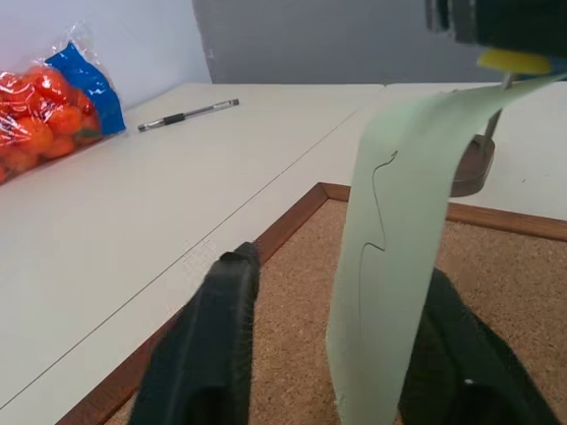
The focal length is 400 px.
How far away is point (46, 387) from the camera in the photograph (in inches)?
7.48

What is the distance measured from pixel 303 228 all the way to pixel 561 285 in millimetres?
141

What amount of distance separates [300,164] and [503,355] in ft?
1.015

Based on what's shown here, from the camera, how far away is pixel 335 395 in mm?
154

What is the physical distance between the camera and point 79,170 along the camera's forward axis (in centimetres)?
45.2

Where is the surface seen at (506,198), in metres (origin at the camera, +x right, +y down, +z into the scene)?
(0.149, -0.009, 0.268)

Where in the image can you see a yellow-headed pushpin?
(509, 60)

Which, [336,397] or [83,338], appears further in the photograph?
[83,338]

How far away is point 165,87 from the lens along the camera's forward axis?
28.91 inches

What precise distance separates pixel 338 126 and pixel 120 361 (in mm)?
328

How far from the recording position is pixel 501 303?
0.180m

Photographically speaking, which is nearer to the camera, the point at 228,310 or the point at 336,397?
the point at 228,310

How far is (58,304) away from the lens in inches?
9.66

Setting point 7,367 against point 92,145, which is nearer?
point 7,367

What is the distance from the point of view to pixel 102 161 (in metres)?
0.464

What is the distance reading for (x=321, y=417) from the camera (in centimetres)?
14.7

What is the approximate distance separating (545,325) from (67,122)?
0.515 m

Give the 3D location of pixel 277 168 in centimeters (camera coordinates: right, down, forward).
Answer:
(-0.6, -4.0, 37.1)

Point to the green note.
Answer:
[393,213]
